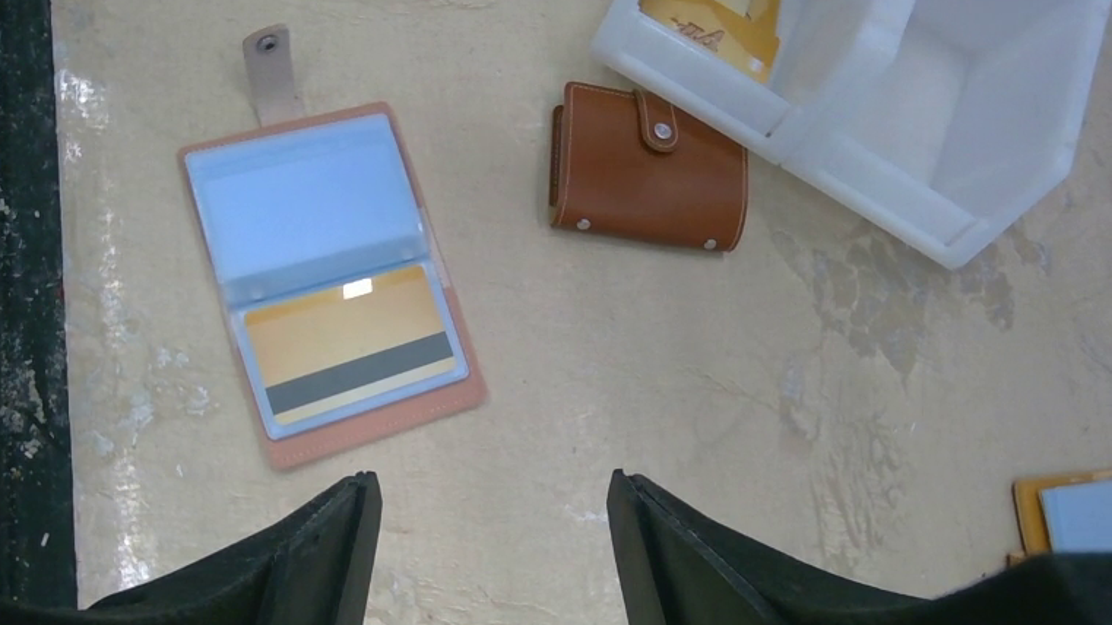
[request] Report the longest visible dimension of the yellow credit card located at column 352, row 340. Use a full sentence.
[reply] The longest measurement of the yellow credit card located at column 352, row 340 is around 8.8 centimeters.
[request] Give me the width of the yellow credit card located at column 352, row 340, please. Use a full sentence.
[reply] Edge to edge, the yellow credit card located at column 352, row 340 spans 5.7 centimeters.
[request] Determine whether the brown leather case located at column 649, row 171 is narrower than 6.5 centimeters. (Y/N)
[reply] N.
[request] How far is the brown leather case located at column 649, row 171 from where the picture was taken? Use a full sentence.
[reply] Looking through the camera, the brown leather case located at column 649, row 171 is about 33.2 centimeters away.
